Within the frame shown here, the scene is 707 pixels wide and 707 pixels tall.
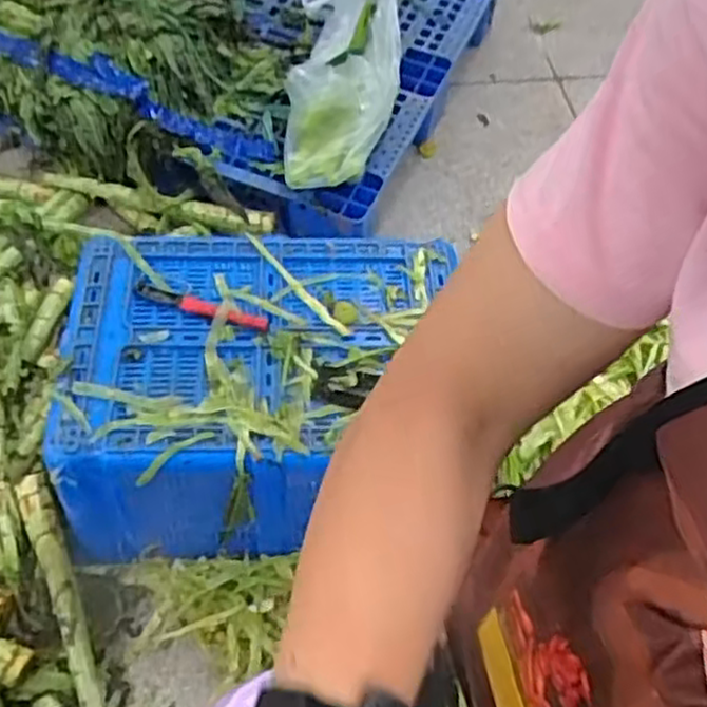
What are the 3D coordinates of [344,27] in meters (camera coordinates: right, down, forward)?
(-0.019, -0.688, 1.626)

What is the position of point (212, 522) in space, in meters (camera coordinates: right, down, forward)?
(-0.215, 0.257, 1.204)

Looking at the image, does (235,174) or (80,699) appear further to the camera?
(235,174)

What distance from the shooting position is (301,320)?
1161 mm

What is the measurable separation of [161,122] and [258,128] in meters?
0.200

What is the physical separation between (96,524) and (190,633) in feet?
0.740

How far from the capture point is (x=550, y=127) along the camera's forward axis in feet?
6.320

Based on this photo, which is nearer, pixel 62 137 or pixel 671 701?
pixel 671 701

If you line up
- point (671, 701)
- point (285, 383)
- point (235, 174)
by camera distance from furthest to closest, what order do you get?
point (235, 174)
point (285, 383)
point (671, 701)

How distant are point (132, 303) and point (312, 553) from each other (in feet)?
2.951

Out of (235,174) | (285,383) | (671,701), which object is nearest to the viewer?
(671,701)

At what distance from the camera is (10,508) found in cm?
126.2

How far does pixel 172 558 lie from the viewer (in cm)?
127.7

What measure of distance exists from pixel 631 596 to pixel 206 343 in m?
0.858

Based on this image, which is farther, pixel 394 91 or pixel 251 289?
pixel 394 91

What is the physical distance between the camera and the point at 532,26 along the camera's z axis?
2.134 meters

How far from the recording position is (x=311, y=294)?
3.890 ft

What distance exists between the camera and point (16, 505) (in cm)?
126.4

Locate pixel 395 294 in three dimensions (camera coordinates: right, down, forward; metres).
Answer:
(0.063, -0.090, 1.201)

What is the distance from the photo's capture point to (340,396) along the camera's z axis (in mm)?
1104

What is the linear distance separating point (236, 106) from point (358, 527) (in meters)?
1.494

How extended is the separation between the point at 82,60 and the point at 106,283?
0.697m

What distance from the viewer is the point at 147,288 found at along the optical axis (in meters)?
1.182
